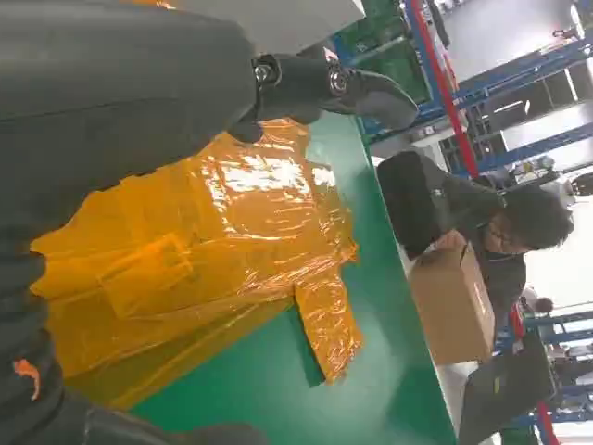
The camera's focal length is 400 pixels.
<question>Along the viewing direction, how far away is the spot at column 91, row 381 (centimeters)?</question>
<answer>24 cm</answer>
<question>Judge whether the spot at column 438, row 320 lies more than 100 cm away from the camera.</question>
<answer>no</answer>
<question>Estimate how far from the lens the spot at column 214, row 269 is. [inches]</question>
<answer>13 in</answer>
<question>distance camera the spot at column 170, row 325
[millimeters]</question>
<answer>286 mm</answer>
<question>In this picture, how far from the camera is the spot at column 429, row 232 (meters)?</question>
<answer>0.86 m</answer>
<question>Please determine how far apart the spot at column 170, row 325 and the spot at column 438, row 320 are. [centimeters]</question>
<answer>67 cm</answer>
